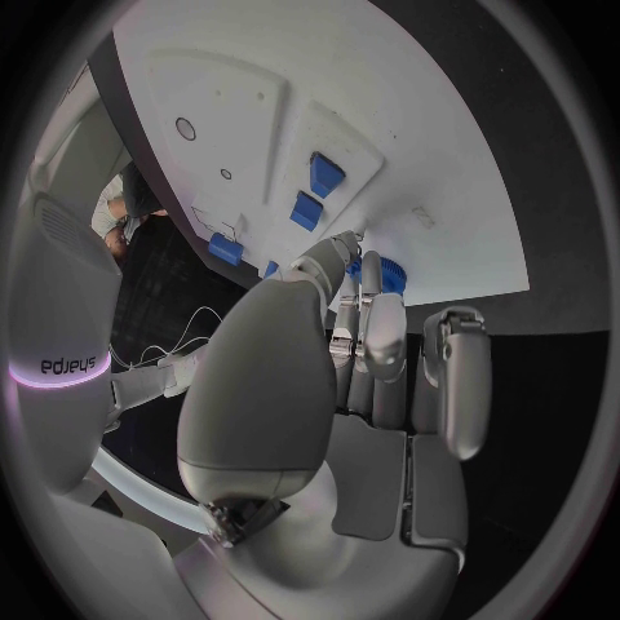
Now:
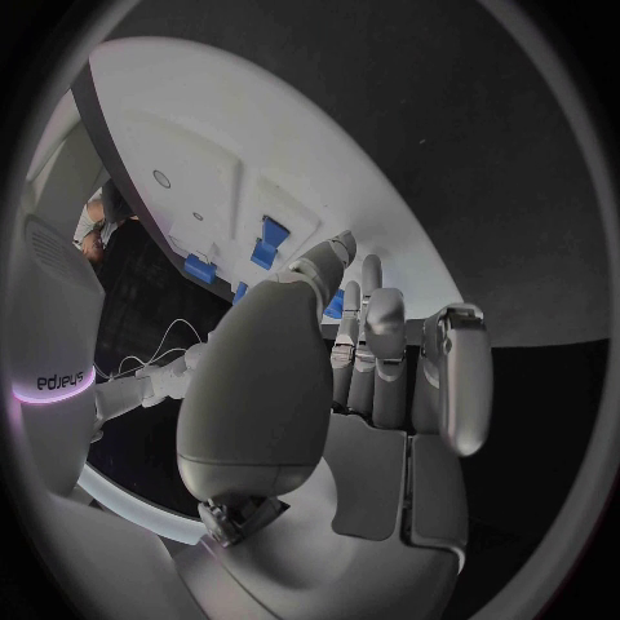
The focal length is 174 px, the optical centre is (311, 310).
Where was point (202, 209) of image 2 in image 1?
[232, 163]
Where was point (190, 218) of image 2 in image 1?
[217, 180]
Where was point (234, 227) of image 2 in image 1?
[269, 184]
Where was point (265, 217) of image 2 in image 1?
[315, 155]
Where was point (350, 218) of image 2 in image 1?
[418, 159]
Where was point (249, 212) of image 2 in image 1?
[293, 155]
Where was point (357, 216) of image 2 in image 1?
[429, 154]
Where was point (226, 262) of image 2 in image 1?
[254, 240]
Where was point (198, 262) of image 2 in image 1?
[223, 241]
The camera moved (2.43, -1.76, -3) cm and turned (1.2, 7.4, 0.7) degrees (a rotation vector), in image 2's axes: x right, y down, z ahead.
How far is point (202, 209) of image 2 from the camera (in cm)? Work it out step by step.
Same point in image 1: (232, 163)
Lens distortion: too large to triangulate
Estimated depth ≈ 13.9 cm
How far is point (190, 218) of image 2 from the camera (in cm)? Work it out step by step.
Same point in image 1: (217, 180)
Lens distortion: too large to triangulate
Estimated depth ≈ 16.4 cm
